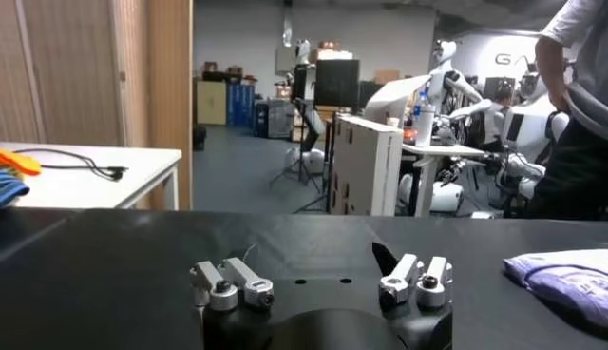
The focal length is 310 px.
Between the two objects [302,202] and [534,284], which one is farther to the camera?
[302,202]

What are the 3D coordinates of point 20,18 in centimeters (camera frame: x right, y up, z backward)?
(-146.2, 80.8, -160.0)

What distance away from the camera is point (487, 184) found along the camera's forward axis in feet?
12.936

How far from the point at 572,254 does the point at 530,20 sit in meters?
7.474

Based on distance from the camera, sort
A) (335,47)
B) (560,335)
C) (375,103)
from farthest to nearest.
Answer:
1. (335,47)
2. (375,103)
3. (560,335)

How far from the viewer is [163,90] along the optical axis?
2.016 meters

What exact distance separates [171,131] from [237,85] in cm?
514.7

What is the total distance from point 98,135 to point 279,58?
217.09 inches

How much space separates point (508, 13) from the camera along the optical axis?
5965mm

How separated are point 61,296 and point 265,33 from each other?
7108 millimetres

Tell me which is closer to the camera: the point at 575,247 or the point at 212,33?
the point at 575,247

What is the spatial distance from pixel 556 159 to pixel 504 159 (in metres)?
0.528

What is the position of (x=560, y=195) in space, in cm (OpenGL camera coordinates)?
(90.3, -6.9, -108.6)

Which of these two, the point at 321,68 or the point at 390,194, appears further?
the point at 321,68

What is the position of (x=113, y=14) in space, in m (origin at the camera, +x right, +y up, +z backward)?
(-0.955, 0.805, -1.547)

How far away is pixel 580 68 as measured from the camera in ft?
3.416

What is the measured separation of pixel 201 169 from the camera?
3.890 metres

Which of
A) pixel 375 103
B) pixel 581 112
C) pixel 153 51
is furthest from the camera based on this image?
pixel 375 103

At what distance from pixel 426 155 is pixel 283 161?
323.6cm

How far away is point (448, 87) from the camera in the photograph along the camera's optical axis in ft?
8.886

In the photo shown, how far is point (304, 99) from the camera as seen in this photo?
316.1 cm

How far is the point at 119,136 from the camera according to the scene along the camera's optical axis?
1.707 meters

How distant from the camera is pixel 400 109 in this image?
2.399m
